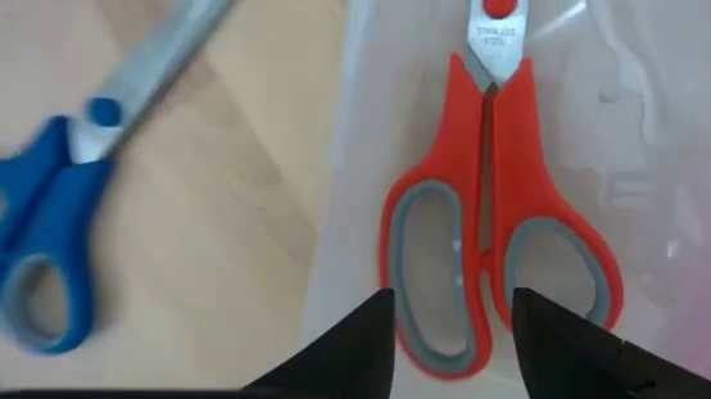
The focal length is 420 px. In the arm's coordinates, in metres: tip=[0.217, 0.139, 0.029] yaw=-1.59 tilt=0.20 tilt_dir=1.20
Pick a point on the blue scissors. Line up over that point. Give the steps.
Blue scissors: at (55, 177)
Going straight down, the gripper lands at: (459, 272)
Offset right in the image ≈ -0.147 m
Offset up in the image ≈ 0.025 m
Image right, in the arm's axes = (cos(yaw), sin(yaw)) = (cos(-1.59), sin(-1.59)) = (-0.019, -1.000)
Image up, in the arm's axes = (-sin(yaw), cos(yaw)) = (1.000, -0.019)
Move = offset right * image right + offset up * image up = -0.147 * (-0.019, -1.000) + 0.025 * (1.000, -0.019) = (0.028, 0.147) m
Goal = tip + move = (0.217, 0.139) + (0.028, 0.147) = (0.245, 0.286) m
Distance to move = sqrt(0.028^2 + 0.147^2) = 0.150 m
Lined up before moving (within 0.02 m)? 0.150 >= 0.02, so no
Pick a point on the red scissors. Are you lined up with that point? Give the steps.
Red scissors: at (531, 207)
Going straight down, the gripper lands at: (459, 272)
Offset right in the image ≈ 0.020 m
Offset up in the image ≈ 0.021 m
Image right, in the arm's axes = (cos(yaw), sin(yaw)) = (cos(-1.59), sin(-1.59)) = (-0.019, -1.000)
Image up, in the arm's axes = (-sin(yaw), cos(yaw)) = (1.000, -0.019)
Move = offset right * image right + offset up * image up = 0.020 * (-0.019, -1.000) + 0.021 * (1.000, -0.019) = (0.021, -0.020) m
Goal = tip + move = (0.217, 0.139) + (0.021, -0.020) = (0.238, 0.119) m
Distance to move = sqrt(0.021^2 + (-0.020)^2) = 0.029 m
Lined up (within 0.02 m)? 0.029 >= 0.02, so no
